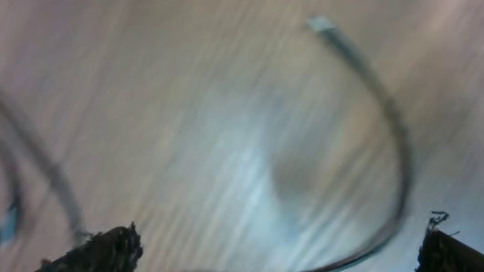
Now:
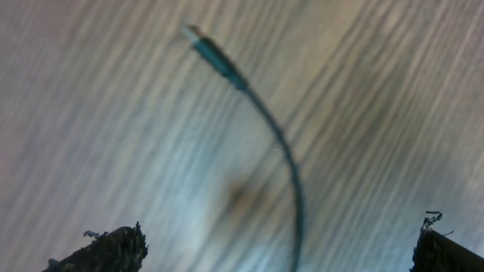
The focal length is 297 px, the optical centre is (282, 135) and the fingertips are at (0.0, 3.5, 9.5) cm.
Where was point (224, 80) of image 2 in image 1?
[338, 60]
